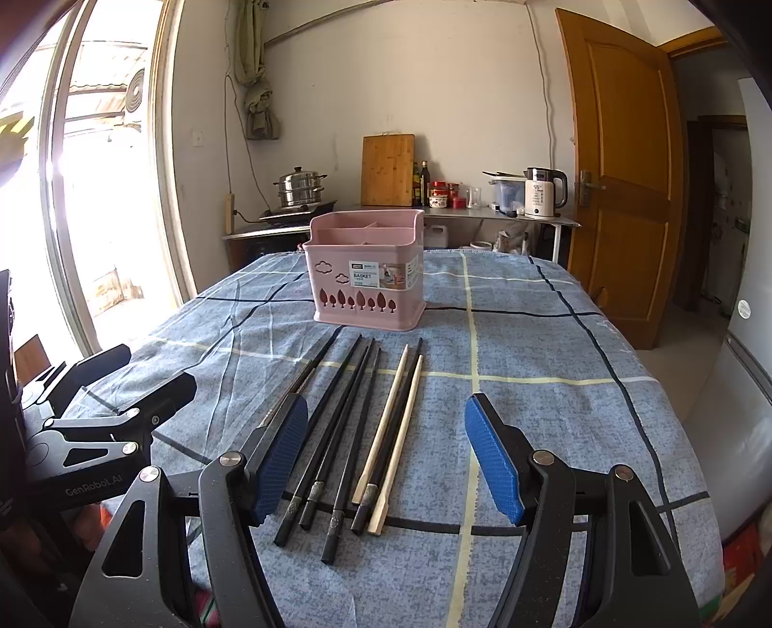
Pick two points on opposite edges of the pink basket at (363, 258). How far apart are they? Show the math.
True size ≈ 14.9 cm
Edges: (308, 271), (422, 269)
Apparent size = √((422 - 308)² + (271 - 269)²) = 114 px
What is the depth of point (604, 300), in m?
1.313
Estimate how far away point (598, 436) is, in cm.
19.0
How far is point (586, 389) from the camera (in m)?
0.241
